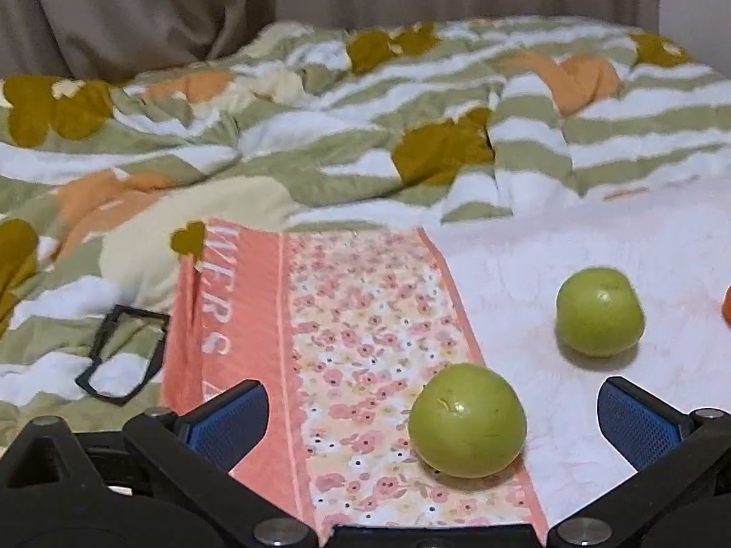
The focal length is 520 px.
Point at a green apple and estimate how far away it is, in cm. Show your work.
Position in the image: (469, 416)
Opposite edges: (435, 468), (503, 378)
Apparent span = sqrt((503 - 435)^2 + (468 - 378)^2) = 113 px
Actual span: about 5.2 cm
Distance = focal length * actual span / apparent span = 520 * 5.2 / 113 = 23.9 cm
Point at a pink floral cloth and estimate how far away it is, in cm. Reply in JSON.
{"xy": [343, 322], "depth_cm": 31.6}
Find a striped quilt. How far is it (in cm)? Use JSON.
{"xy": [86, 189], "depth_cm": 68.2}
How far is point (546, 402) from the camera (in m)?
0.272
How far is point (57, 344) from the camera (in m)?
0.527
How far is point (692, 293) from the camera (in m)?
0.321
